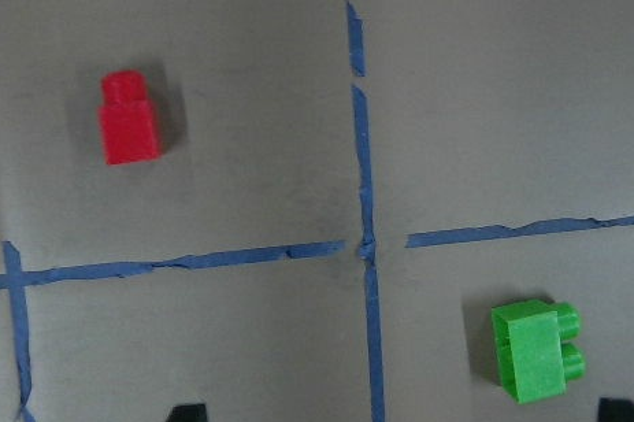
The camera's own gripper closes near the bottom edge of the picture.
- Which way to the red block at 128,123 from the tool tip, left or right? Tell me briefly.
- I'm going with left.
- Is the green block at 533,329 within a radius of 0.5 meters around the gripper fingertips?
- Yes
- Along the gripper's axis, how far is the red block at 128,123 ahead of the jaws? [m] Tell me briefly.
- It's 0.238 meters.
- Looking at the wrist camera feed, what's the up/down separation between the red block at 128,123 and the gripper's pointing line? [m] Tell me briefly.
- Move 0.073 meters up.
